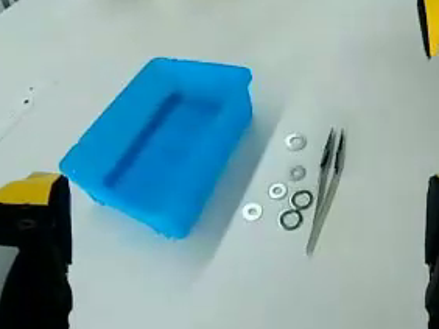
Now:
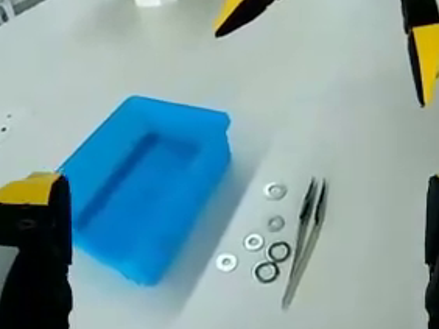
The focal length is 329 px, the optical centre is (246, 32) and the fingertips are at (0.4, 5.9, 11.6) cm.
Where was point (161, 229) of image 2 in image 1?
[187, 185]
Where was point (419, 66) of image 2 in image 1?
[426, 21]
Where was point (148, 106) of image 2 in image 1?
[171, 67]
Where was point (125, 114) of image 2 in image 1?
[148, 76]
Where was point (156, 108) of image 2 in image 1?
[179, 68]
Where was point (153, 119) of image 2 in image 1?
[176, 79]
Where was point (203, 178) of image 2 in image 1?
[226, 133]
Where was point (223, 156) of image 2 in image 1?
[245, 111]
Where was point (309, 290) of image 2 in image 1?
[330, 237]
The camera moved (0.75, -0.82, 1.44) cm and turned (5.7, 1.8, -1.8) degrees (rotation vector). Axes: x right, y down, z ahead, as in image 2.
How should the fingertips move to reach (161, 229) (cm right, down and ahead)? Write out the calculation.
In image 1: (187, 185)
Lens distortion: too large to triangulate
Depth ≈ 19.3 cm
Right of the camera ≈ -5.9 cm
Down from the camera ≈ 13.6 cm
From the fingertips = (right, down, depth) − fingertips = (-5.9, 13.6, 19.3) − (0.4, 5.9, 11.6) = (-6.3, 7.7, 7.7) cm
Would the fingertips close on that exact spot? no
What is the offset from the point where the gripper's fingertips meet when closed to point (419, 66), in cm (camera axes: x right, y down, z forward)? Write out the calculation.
In image 1: (426, 21)
Lens distortion: too large to triangulate
Depth ≈ 19.2 cm
Right of the camera ≈ 11.3 cm
Down from the camera ≈ 2.2 cm
From the fingertips = (right, down, depth) − fingertips = (11.3, 2.2, 19.2) − (0.4, 5.9, 11.6) = (10.9, -3.7, 7.6) cm
Would the fingertips close on that exact spot? no
